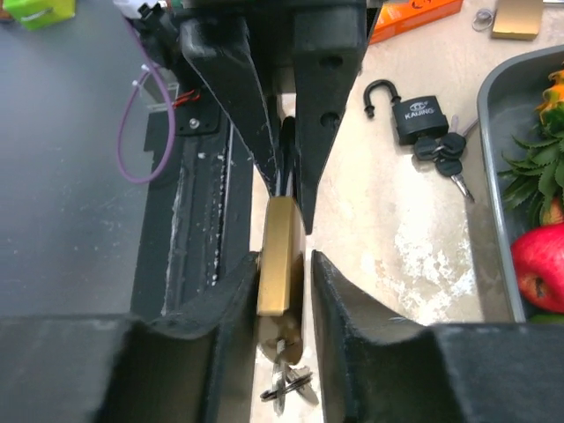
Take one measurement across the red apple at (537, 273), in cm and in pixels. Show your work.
Actual size ~ 7.0 cm
Endpoints: (537, 227), (537, 307)
Apparent size = 307 - 227 = 80 px
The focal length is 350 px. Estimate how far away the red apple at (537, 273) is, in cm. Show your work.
Distance from the camera = focal length * actual size / apparent size = 350 * 7.0 / 80 = 30.6 cm
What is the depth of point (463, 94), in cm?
42.3
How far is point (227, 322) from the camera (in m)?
0.076
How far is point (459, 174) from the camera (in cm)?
39.2
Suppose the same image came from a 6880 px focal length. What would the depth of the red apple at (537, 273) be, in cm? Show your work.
Distance from the camera = focal length * actual size / apparent size = 6880 * 7.0 / 80 = 602.0 cm
